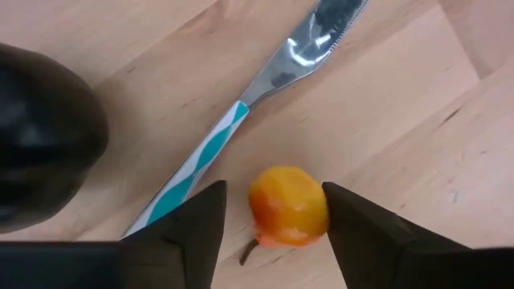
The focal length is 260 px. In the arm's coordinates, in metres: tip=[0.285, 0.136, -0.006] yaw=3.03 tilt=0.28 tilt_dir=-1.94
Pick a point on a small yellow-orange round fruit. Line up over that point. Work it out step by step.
Small yellow-orange round fruit: pixel (288, 205)
Going straight down, the gripper lands at: (281, 191)
Gap right in the picture ≈ 0.000 m
Gap up in the picture ≈ 0.000 m
Picture right, in the arm's axes = (cos(yaw), sin(yaw)) = (cos(3.03), sin(3.03)) = (-0.994, 0.111)
Picture up, in the arm's axes = (-sin(yaw), cos(yaw)) = (-0.111, -0.994)
Move = gap right * picture right + gap up * picture up = 0.000 * (-0.994, 0.111) + 0.000 * (-0.111, -0.994) = (0.000, 0.000) m
New position = tip + move = (0.285, 0.136) + (0.000, 0.000) = (0.285, 0.136) m
Distance to move = sqrt(0.000^2 + 0.000^2) = 0.000 m
Already lined up (within 0.02 m)? 0.000 < 0.02, so yes
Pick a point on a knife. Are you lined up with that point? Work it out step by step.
Knife: pixel (242, 113)
Going straight down, the gripper lands at: (281, 191)
Gap right in the picture ≈ -0.016 m
Gap up in the picture ≈ 0.031 m
Picture right, in the arm's axes = (cos(yaw), sin(yaw)) = (cos(3.03), sin(3.03)) = (-0.994, 0.111)
Picture up, in the arm's axes = (-sin(yaw), cos(yaw)) = (-0.111, -0.994)
Move = gap right * picture right + gap up * picture up = -0.016 * (-0.994, 0.111) + 0.031 * (-0.111, -0.994) = (0.012, -0.033) m
New position = tip + move = (0.285, 0.136) + (0.012, -0.033) = (0.297, 0.103) m
Distance to move = sqrt(0.012^2 + (-0.033)^2) = 0.035 m
Lined up (within 0.02 m)? 0.035 >= 0.02, so no
